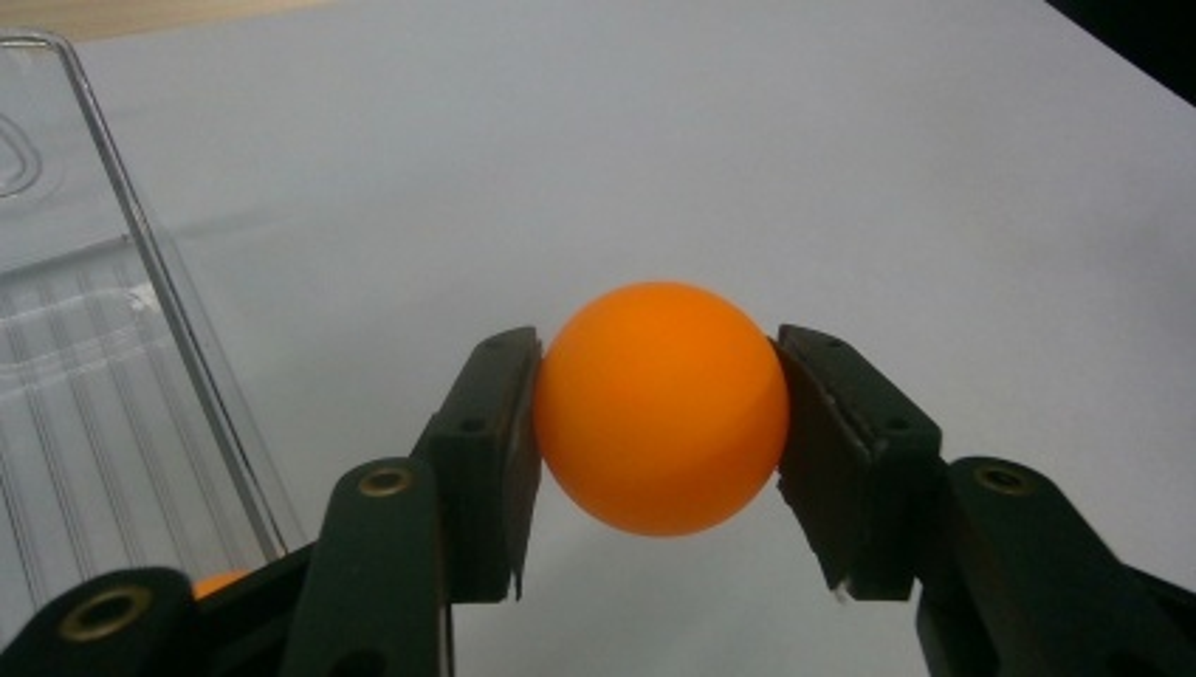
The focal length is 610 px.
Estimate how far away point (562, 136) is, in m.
0.278
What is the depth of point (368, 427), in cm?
19.3
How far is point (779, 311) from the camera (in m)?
0.254
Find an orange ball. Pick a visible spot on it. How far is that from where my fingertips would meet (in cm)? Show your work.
Where the fingertips would meet: at (650, 379), depth ~ 11.4 cm
Orange ball: at (661, 396), depth ~ 7.1 cm
Ahead = object depth - fingertip depth = 7.1 - 11.4 = -4.3 cm
Right of the fingertips ~ -0.2 cm
Down from the fingertips ~ -0.1 cm
Straight-line distance = sqrt(ahead**2 + right**2 + down**2) = sqrt((-4.3)**2 + (-0.2)**2 + (-0.1)**2) = 4.3 cm
